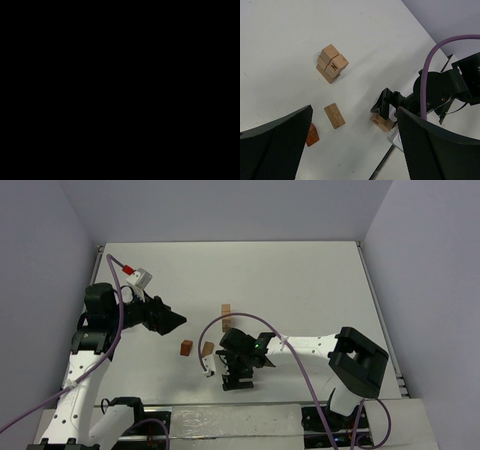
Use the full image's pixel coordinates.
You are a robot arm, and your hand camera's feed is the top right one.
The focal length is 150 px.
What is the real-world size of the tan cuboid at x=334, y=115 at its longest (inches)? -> around 2.3 in
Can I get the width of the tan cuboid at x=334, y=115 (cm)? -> around 3.2 cm
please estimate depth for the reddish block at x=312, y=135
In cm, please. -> around 32.8 cm
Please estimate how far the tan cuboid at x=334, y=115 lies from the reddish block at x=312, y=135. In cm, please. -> around 7.1 cm
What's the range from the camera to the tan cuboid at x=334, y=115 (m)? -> around 0.370 m
